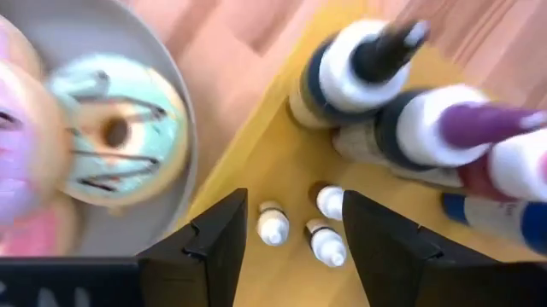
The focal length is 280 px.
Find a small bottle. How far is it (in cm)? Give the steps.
Location: (272, 226)
Edges: (257, 223), (288, 223)
Span in pixels = 288 − 257 = 31 px
Real span ≈ 1.6 cm
Distance from the camera = focal length × real span ÷ span in pixels = 280 × 1.6 ÷ 31 = 14.5 cm
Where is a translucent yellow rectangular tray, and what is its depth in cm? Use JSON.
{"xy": [279, 157], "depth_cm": 18.4}
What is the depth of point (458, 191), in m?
0.137
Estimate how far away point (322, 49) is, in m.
0.101
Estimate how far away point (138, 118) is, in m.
0.147
